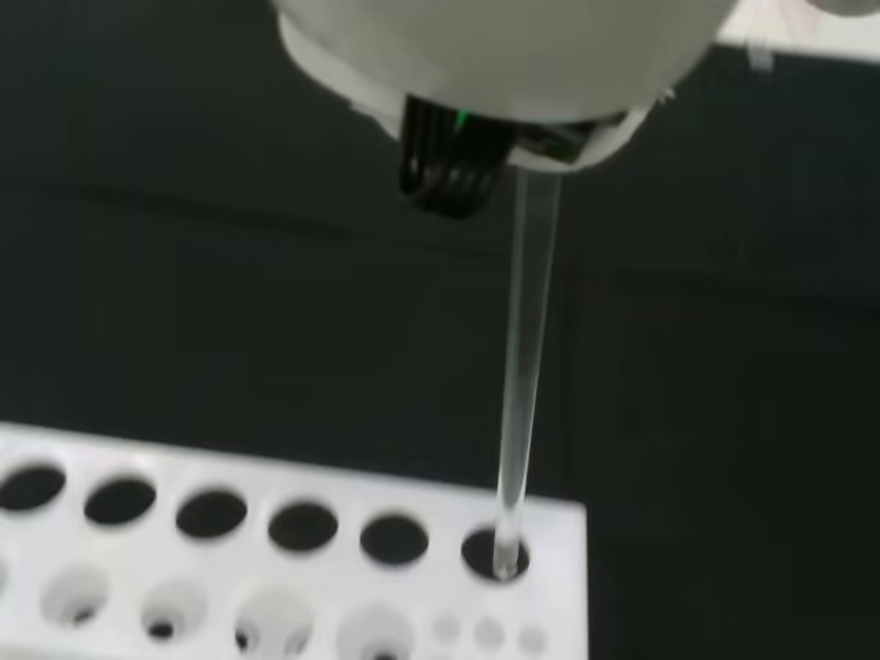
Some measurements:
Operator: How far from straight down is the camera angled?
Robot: 47°
